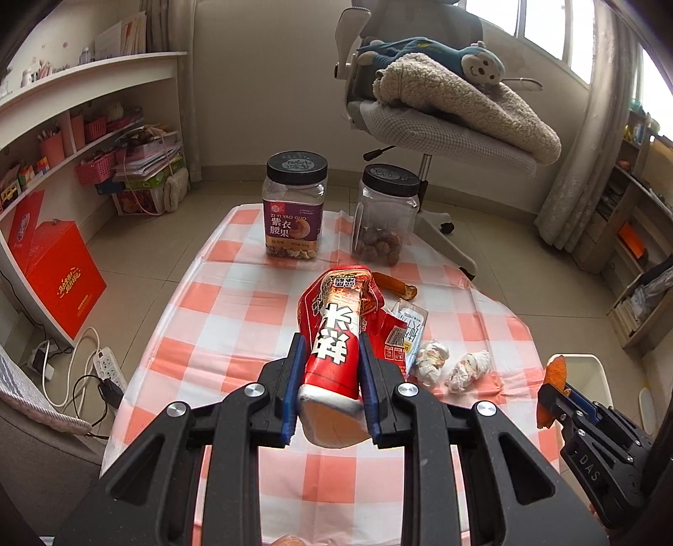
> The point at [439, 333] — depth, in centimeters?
36.6 centimeters
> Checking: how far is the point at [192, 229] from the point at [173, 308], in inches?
28.4 inches
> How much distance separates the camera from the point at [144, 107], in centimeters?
82.0 centimeters
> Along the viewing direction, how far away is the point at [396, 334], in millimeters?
166 millimeters
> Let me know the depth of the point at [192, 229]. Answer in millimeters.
945 millimeters
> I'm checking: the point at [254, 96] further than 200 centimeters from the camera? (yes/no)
No
